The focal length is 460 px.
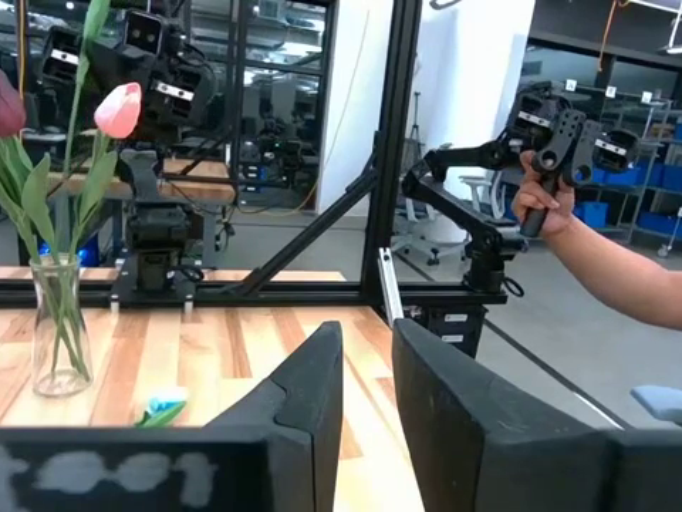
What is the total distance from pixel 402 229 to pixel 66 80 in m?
3.78

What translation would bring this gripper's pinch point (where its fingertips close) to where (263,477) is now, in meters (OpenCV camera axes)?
(-0.013, -0.003, -0.074)

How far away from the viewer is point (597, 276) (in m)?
0.65

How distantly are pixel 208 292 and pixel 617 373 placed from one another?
8.361 feet

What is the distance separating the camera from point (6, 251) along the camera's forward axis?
296.4 cm

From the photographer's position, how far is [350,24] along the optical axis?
409.3 centimetres

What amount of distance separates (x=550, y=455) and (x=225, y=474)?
3.1 centimetres

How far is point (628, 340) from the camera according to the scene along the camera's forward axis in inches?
117.15

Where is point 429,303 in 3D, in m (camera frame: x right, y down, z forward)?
(0.162, 0.087, 0.848)

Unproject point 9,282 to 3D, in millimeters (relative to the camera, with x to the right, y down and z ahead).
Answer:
(-514, 41, 693)

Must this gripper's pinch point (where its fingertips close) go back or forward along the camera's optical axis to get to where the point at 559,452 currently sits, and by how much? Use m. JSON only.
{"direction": "back", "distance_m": 0.066}

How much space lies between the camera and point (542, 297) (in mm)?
3635

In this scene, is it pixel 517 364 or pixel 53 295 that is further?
pixel 517 364

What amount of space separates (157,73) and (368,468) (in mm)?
465

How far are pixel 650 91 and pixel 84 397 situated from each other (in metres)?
5.92

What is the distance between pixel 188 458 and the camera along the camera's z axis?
34 mm

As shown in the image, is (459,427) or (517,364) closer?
(459,427)

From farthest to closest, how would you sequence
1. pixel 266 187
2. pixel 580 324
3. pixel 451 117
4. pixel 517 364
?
pixel 451 117, pixel 580 324, pixel 517 364, pixel 266 187

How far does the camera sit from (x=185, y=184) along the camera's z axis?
1941 millimetres

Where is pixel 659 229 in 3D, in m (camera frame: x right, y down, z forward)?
(3.539, -0.292, 5.151)

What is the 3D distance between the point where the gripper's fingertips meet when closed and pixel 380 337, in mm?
599

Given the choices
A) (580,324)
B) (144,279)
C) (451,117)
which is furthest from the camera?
(451,117)

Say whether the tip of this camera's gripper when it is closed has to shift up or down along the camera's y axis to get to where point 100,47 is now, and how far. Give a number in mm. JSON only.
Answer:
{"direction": "up", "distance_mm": 225}

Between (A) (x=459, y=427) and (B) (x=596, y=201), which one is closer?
(A) (x=459, y=427)

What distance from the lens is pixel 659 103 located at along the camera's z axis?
4813 millimetres

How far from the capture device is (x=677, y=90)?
4.87 metres

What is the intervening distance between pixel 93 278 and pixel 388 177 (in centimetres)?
53.1
